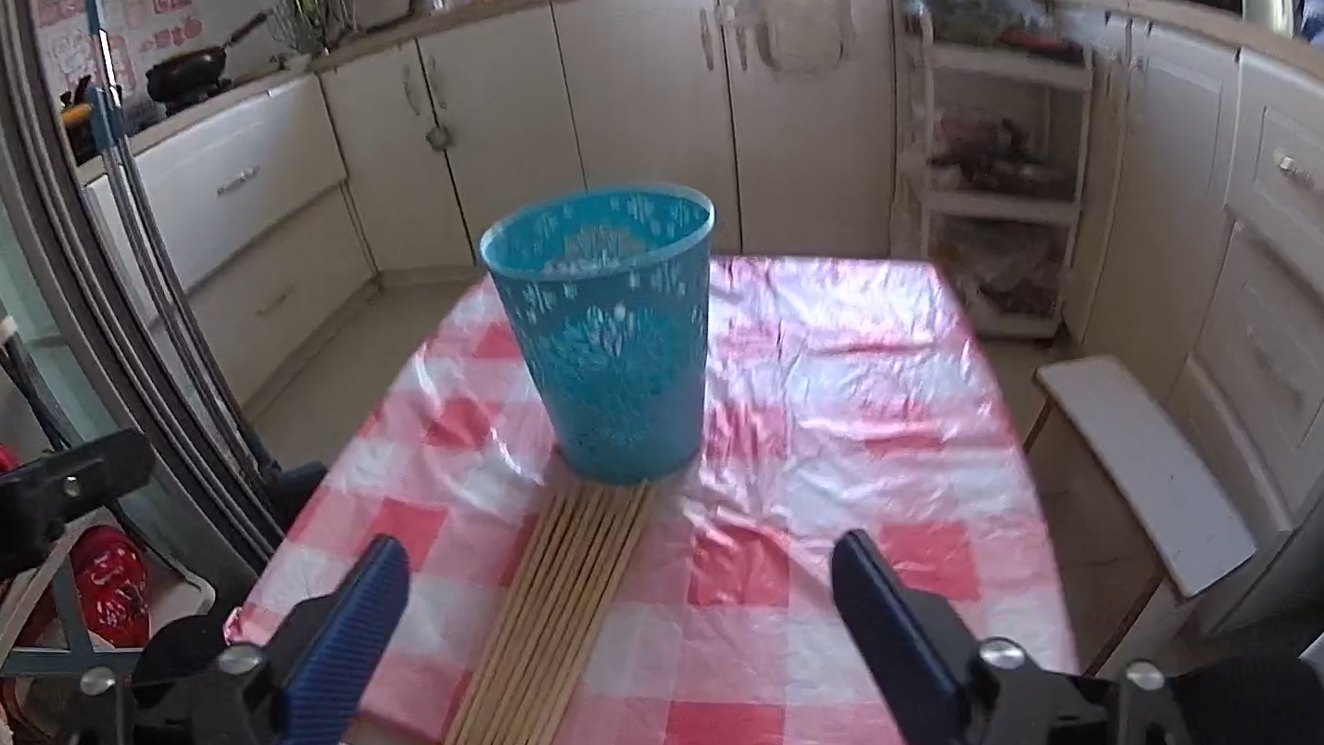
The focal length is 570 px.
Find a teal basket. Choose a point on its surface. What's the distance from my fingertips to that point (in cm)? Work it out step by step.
Where the fingertips would meet: at (625, 544), depth ≈ 12.9 cm
Teal basket: at (602, 275), depth ≈ 27.6 cm
Forward = object depth − fingertip depth = 27.6 − 12.9 = 14.7 cm
Right of the fingertips ≈ -1.0 cm
Down from the fingertips ≈ -9.1 cm
Total distance = √(forward² + right² + down²) = √(14.7² + (-1.0)² + (-9.1)²) = 17.3 cm
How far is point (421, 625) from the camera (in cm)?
27.9
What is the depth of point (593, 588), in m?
0.292
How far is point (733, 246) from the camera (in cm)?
136.5
